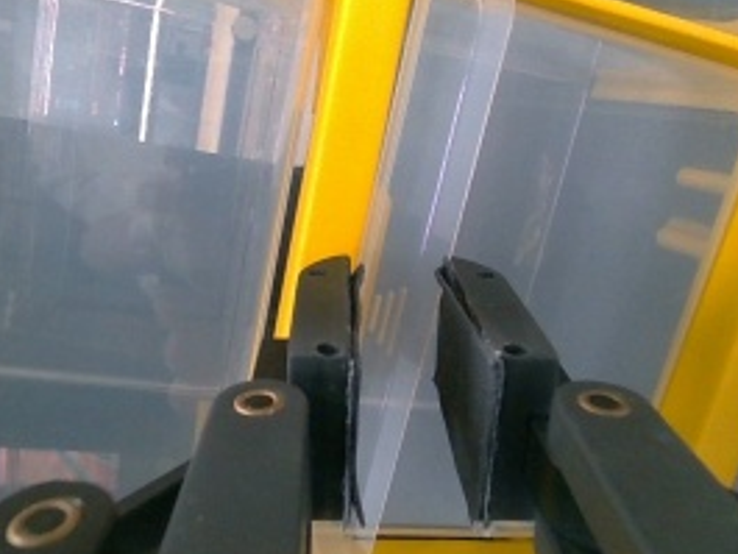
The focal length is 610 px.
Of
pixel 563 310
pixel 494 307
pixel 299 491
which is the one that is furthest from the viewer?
pixel 563 310

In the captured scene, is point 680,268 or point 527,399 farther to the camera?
point 680,268

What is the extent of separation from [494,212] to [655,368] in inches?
2.32

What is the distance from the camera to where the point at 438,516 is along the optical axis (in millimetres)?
132

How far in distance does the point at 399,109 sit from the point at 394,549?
87mm

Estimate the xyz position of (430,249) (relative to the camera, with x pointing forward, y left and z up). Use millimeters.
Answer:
(93, -9, 4)

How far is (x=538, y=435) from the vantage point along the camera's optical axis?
71mm

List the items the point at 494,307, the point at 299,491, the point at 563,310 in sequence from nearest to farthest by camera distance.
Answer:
the point at 299,491 < the point at 494,307 < the point at 563,310

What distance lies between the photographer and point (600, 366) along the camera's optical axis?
0.130 metres

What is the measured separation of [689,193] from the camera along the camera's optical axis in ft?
0.388

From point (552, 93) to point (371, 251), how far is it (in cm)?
4.0

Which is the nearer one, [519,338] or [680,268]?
[519,338]

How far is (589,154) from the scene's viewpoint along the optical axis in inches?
4.13

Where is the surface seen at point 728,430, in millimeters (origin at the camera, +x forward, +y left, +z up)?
(140, -80, -34)

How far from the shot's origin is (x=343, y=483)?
7.6 cm

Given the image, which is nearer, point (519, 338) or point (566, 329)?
point (519, 338)

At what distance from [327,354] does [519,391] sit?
23 mm

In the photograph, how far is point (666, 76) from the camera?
0.340 ft

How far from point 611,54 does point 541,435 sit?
2.53 inches

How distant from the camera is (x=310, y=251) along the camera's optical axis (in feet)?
0.305

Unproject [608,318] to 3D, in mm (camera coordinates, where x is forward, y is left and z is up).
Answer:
(124, -48, -8)

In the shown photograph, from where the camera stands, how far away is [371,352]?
9.7cm

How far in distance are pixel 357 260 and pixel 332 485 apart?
3.5 cm
